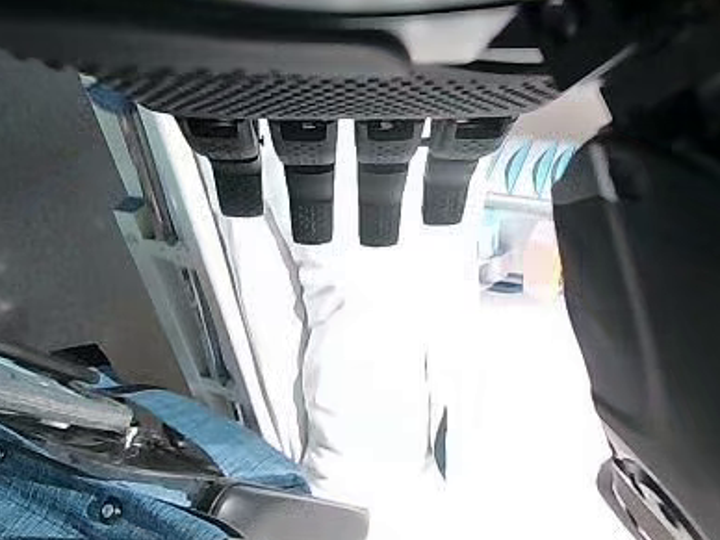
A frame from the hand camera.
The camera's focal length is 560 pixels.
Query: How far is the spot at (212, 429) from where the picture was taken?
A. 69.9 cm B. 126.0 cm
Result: A. 69.9 cm
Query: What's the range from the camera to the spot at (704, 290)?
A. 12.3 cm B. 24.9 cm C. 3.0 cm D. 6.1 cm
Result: D. 6.1 cm
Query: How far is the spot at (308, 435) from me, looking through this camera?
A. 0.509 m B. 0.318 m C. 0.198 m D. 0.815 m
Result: D. 0.815 m
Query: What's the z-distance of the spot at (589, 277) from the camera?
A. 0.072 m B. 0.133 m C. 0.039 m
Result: A. 0.072 m
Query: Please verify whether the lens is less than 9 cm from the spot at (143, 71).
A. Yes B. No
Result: A. Yes
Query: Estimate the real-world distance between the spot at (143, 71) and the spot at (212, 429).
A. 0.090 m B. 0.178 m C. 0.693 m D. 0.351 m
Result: C. 0.693 m
